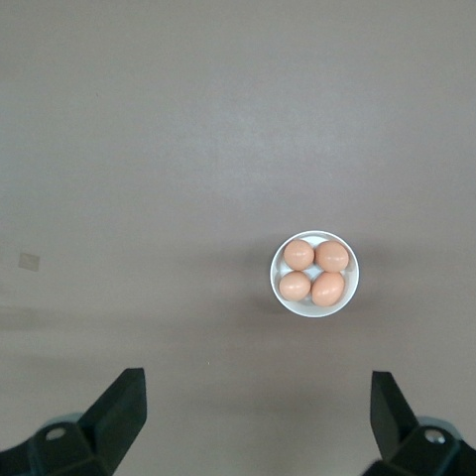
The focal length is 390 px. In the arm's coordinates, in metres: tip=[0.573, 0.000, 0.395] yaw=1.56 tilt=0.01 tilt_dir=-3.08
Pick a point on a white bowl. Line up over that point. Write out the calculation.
White bowl: pixel (305, 307)
Spot straight below the gripper: (276, 256)
Error right in the image ≈ 0.039 m
Error up in the image ≈ -0.075 m
Image right, in the arm's axes = (cos(yaw), sin(yaw)) = (cos(1.56), sin(1.56)) = (0.011, 1.000)
Image up, in the arm's axes = (-sin(yaw), cos(yaw)) = (-1.000, 0.011)
Move = error right · image right + error up · image up = 0.039 · (0.011, 1.000) + (-0.075) · (-1.000, 0.011) = (0.075, 0.038) m
Target = tip + move = (0.573, 0.000) + (0.075, 0.038) = (0.648, 0.038) m
Length of the move = √(0.075² + 0.038²) = 0.084 m
Already lined up (within 0.02 m)? 0.084 ≥ 0.02, so no
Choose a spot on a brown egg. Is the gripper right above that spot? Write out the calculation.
Brown egg: pixel (327, 290)
Spot straight below the gripper: (276, 256)
Error right in the image ≈ 0.067 m
Error up in the image ≈ -0.045 m
Image right, in the arm's axes = (cos(yaw), sin(yaw)) = (cos(1.56), sin(1.56)) = (0.011, 1.000)
Image up, in the arm's axes = (-sin(yaw), cos(yaw)) = (-1.000, 0.011)
Move = error right · image right + error up · image up = 0.067 · (0.011, 1.000) + (-0.045) · (-1.000, 0.011) = (0.046, 0.067) m
Target = tip + move = (0.573, 0.000) + (0.046, 0.067) = (0.619, 0.067) m
Length of the move = √(0.046² + 0.067²) = 0.081 m
Lined up (within 0.02 m)? 0.081 ≥ 0.02, so no
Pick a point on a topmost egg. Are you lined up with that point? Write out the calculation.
Topmost egg: pixel (298, 255)
Spot straight below the gripper: (276, 256)
Error right in the image ≈ 0.029 m
Error up in the image ≈ 0.002 m
Image right, in the arm's axes = (cos(yaw), sin(yaw)) = (cos(1.56), sin(1.56)) = (0.011, 1.000)
Image up, in the arm's axes = (-sin(yaw), cos(yaw)) = (-1.000, 0.011)
Move = error right · image right + error up · image up = 0.029 · (0.011, 1.000) + 0.002 · (-1.000, 0.011) = (-0.002, 0.029) m
Target = tip + move = (0.573, 0.000) + (-0.002, 0.029) = (0.571, 0.029) m
Length of the move = √((-0.002)² + 0.029²) = 0.029 m
Lined up (within 0.02 m)? 0.029 ≥ 0.02, so no
